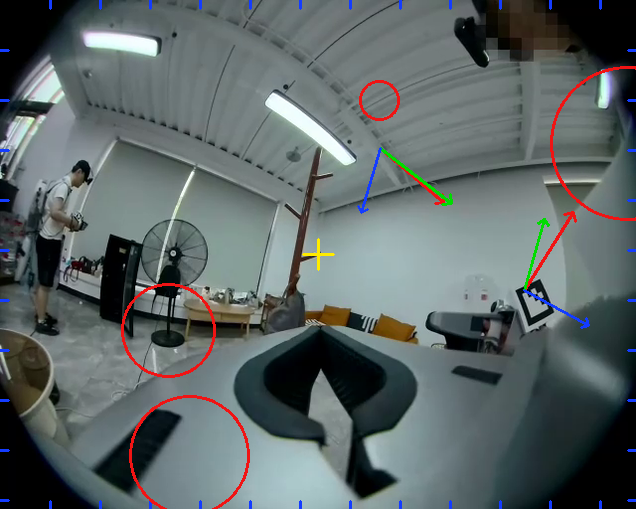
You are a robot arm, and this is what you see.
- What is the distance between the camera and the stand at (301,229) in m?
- 0.59 m from the camera.
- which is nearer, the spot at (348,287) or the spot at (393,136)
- The spot at (393,136) is in front.
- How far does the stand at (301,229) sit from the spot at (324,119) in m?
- About 1.72 m, straight-line.
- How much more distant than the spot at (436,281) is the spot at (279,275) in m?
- by 1.26 m
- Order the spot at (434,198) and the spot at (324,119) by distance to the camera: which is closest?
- The spot at (324,119), it seems.
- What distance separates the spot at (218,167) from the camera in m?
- Looks like 2.10 m.
